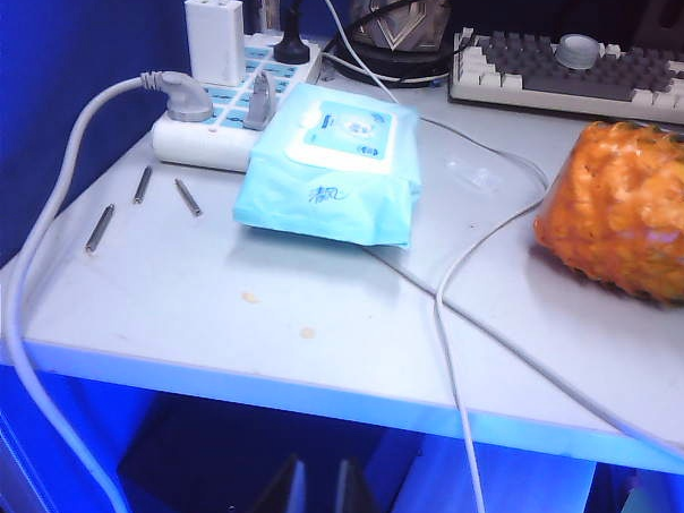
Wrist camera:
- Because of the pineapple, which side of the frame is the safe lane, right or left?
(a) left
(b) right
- (a) left
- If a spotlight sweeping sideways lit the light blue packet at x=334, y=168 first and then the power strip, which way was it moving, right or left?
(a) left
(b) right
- (a) left
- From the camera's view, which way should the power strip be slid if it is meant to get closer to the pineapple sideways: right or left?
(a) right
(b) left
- (a) right
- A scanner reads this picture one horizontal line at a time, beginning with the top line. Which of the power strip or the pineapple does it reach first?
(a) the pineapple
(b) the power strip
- (b) the power strip
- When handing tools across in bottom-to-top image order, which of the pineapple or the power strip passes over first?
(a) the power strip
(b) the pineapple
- (b) the pineapple
